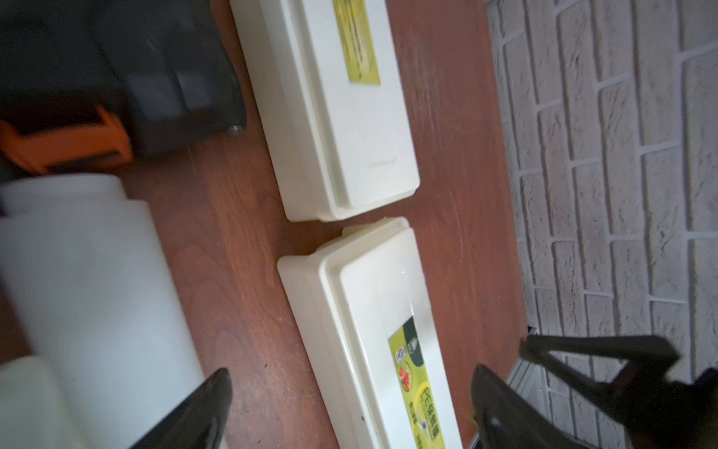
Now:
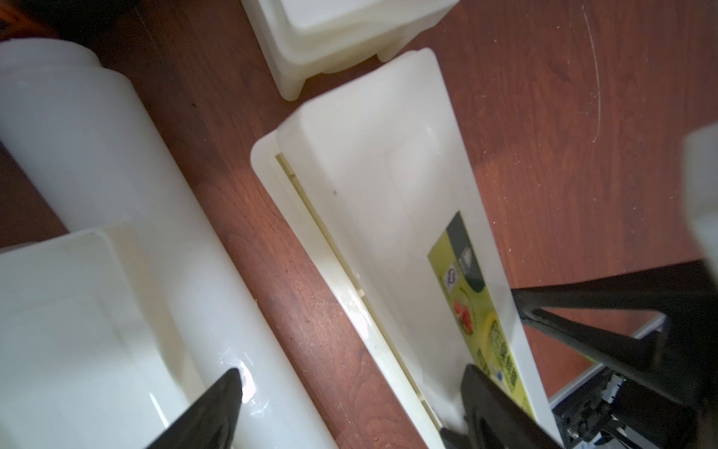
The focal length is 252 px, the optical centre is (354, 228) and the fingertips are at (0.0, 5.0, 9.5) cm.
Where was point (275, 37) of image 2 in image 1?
[330, 204]
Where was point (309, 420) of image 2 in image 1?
out of view
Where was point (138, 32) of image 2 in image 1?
[183, 157]
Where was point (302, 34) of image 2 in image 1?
[352, 208]
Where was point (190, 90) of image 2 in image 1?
[215, 204]
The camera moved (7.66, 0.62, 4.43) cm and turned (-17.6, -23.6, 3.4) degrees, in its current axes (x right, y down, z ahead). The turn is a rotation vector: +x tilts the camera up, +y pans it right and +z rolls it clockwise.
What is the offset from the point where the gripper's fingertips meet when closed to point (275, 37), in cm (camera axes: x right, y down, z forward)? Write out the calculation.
In image 1: (330, 204)
Lens distortion: small
Corrected for the turn = (330, 204) rotated by (17.6, 23.6, -3.4) degrees = (436, 115)
Disparity in x = 436 - 275 = 161 px
Pixels from centre = 436 - 354 = 82 px
Depth = (focal length * move right - pixels from centre * move ahead) / disparity = (252 * 7.66 - 82 * 4.43) / 161 = (1930.32 - 363.26) / 161 = 1567.06 / 161 = 9.7 cm
Right of the camera ≈ -3.1 cm
Down from the camera ≈ -6.9 cm
Offset = (right, down, depth) - fingertips = (-3.1, -6.9, 9.7) - (0.0, 5.0, 9.5) = (-3.1, -11.9, 0.2) cm
Between the fingers? no
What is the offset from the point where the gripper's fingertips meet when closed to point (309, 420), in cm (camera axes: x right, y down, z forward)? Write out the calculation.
In image 1: out of view, so can't triangulate
Depth ≈ 20.6 cm
Right of the camera ≈ -3.7 cm
Down from the camera ≈ 14.7 cm
Offset = (right, down, depth) - fingertips = (-3.7, 14.7, 20.6) - (0.0, 5.0, 9.5) = (-3.7, 9.7, 11.1) cm
Between the fingers? no
